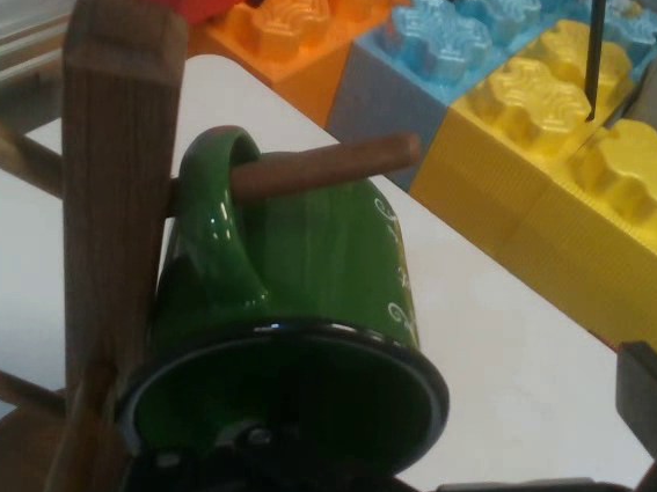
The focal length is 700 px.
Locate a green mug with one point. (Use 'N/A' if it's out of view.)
x=313, y=255
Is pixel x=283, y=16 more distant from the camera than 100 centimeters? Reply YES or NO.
NO
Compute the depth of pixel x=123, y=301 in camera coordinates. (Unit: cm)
about 19.1 centimeters
